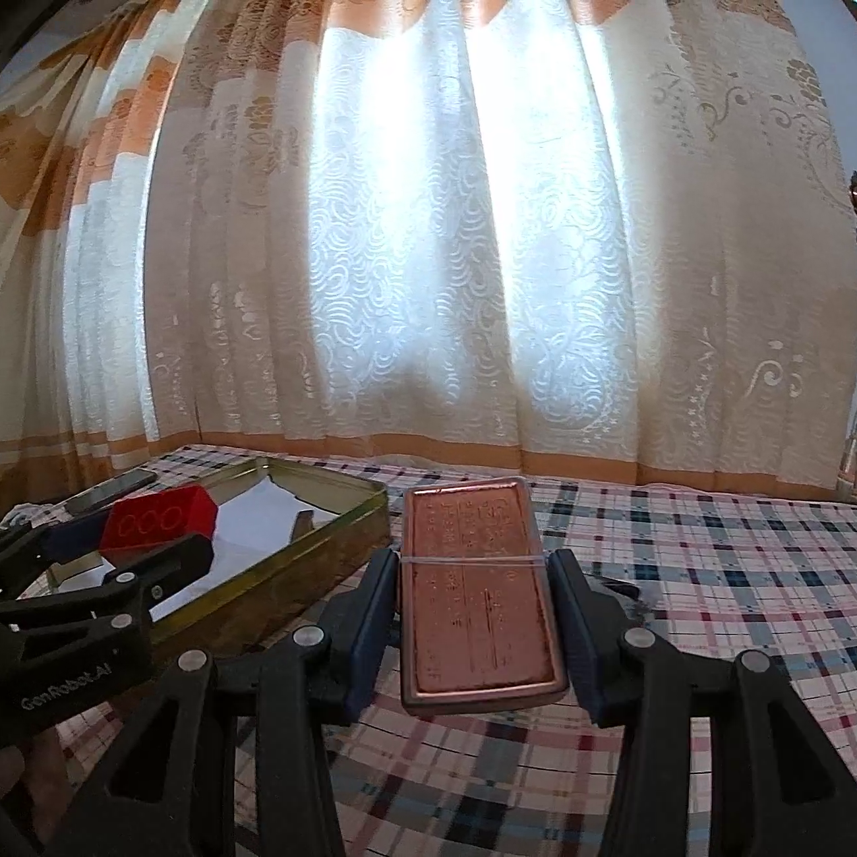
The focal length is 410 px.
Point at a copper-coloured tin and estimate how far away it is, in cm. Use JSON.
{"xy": [478, 647], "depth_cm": 9.3}
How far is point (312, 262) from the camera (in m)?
0.46
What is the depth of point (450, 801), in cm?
12.8
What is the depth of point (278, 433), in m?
0.60
